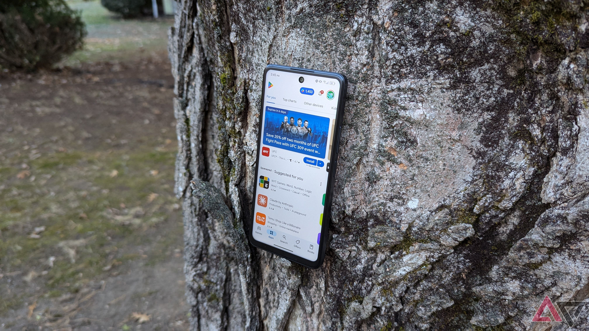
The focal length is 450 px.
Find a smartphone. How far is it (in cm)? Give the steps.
Pixel: (296, 162)
Opposite edges: (289, 259), (305, 70)
Size in pixels = sqrt((305 - 289)^2 + (259 - 70)^2) = 190 px
True size: about 15.8 cm
Distance from the camera = focal length * true size / size in pixels = 450 * 15.8 / 190 = 37.4 cm
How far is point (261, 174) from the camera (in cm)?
39.9
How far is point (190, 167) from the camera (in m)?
0.482
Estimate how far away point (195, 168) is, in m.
0.474
